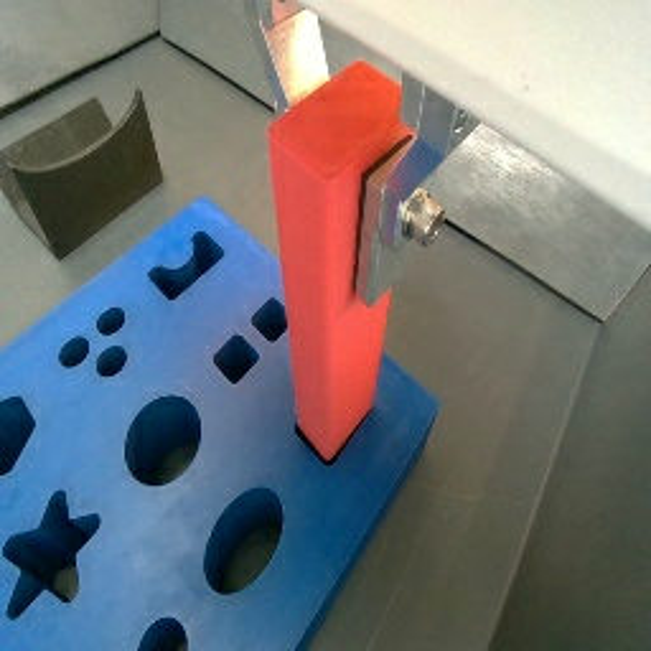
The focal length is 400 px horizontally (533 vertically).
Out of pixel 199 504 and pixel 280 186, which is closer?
pixel 280 186

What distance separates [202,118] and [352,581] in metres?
0.42

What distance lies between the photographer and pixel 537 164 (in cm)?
35.7

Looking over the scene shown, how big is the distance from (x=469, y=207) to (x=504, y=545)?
23.4cm

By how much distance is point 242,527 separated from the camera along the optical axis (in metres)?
0.24

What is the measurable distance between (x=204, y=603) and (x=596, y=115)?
20.2 centimetres

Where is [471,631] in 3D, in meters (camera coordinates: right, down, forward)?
(0.089, 0.132, 0.228)

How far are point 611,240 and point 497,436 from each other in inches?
6.63

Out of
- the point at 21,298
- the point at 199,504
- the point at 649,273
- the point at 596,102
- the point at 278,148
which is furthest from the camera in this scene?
the point at 21,298

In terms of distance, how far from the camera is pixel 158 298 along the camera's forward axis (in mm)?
278

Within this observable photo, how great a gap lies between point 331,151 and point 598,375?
27.6 cm

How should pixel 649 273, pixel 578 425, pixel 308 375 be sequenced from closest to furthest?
pixel 308 375 < pixel 578 425 < pixel 649 273

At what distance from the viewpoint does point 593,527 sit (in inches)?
8.22

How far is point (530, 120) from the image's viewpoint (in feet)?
0.22

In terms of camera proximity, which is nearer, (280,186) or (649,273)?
(280,186)

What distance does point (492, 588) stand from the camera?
0.24 m

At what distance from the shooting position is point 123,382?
24.5 cm

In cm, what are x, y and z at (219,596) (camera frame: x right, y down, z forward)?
(-4.7, 9.7, 19.0)

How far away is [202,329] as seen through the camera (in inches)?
10.48

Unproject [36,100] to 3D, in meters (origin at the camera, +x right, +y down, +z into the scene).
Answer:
(-0.355, -0.216, 0.498)

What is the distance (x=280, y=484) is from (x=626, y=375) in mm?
232

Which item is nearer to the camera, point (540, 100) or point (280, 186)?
point (540, 100)

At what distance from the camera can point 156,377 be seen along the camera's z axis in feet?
0.81
